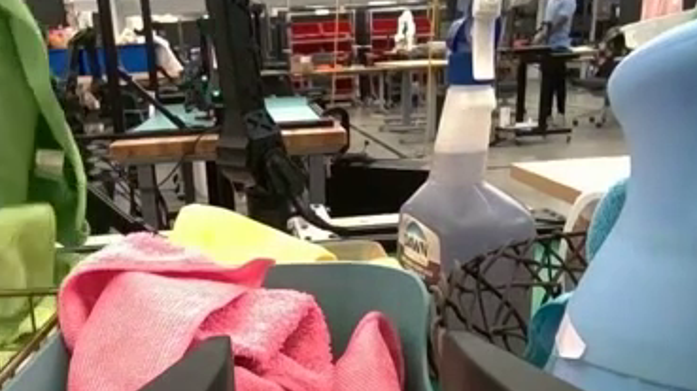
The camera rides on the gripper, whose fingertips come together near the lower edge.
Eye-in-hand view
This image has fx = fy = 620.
<question>is the spray bottle at 461,220 left of the jaws
Return a boolean.</question>
<answer>False</answer>
<question>is the yellow towel at 214,229 left of the jaws
Return a boolean.</question>
<answer>True</answer>
